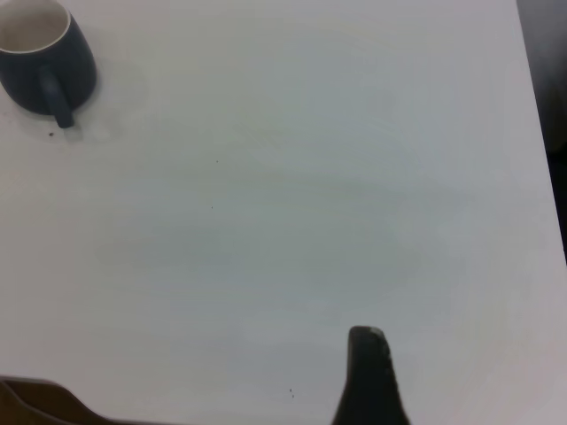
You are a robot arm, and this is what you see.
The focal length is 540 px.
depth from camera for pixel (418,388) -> About 45.0 cm.
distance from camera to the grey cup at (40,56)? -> About 49.6 cm.
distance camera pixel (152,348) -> About 45.6 cm.
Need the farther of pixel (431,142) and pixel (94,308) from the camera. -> Pixel (431,142).
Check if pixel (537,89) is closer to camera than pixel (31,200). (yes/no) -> No.
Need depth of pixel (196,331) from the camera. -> About 46.4 cm.
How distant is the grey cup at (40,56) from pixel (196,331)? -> About 28.8 cm.
